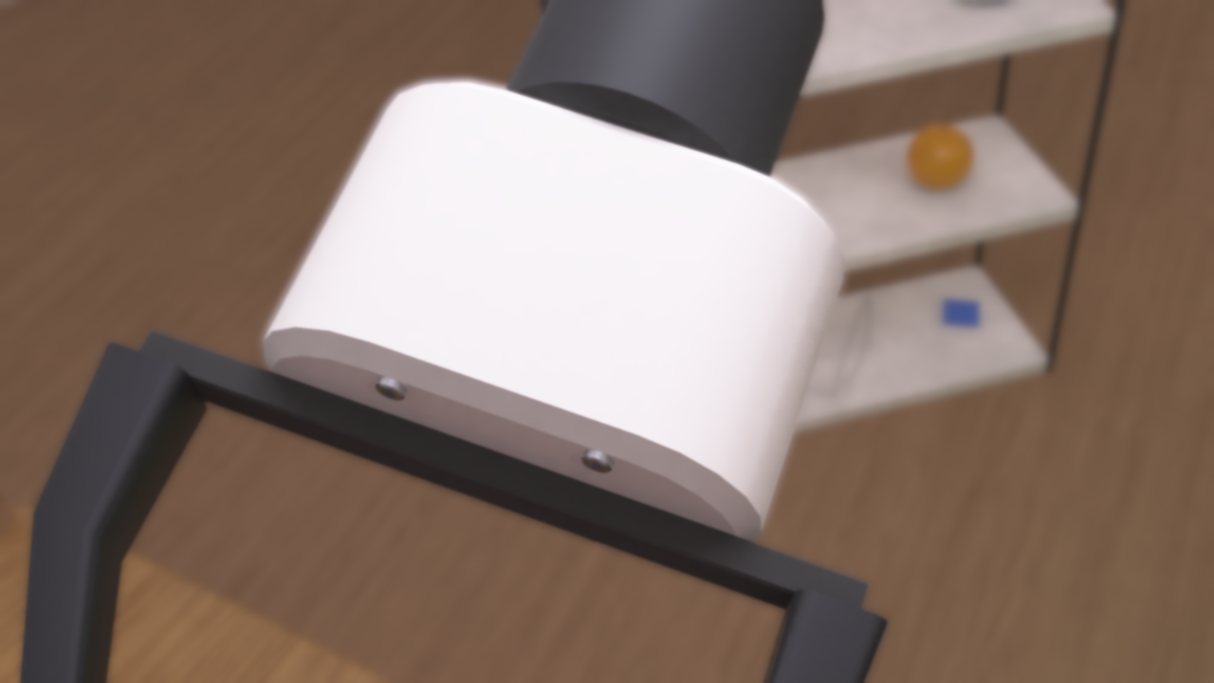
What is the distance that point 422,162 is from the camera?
0.734 feet

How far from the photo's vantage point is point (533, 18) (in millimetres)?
2543

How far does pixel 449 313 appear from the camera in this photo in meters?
0.211

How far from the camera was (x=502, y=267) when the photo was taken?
21.5 centimetres

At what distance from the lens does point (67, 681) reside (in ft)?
0.656

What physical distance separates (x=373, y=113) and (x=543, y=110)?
217.3 cm

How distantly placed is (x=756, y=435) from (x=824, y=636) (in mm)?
32

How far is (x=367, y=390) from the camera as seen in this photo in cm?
21.7

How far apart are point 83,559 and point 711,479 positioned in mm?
96

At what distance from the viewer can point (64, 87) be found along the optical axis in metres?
2.477

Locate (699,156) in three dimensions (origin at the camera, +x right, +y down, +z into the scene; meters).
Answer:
(0.015, -0.030, 0.226)

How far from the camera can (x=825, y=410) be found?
5.607 feet

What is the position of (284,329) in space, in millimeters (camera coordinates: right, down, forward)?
(-51, -2, 216)

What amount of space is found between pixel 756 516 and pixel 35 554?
0.110m

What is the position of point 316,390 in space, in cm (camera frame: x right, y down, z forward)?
(-4.8, 0.8, 22.4)

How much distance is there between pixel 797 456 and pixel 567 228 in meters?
1.487

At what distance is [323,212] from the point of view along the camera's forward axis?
2.132 m
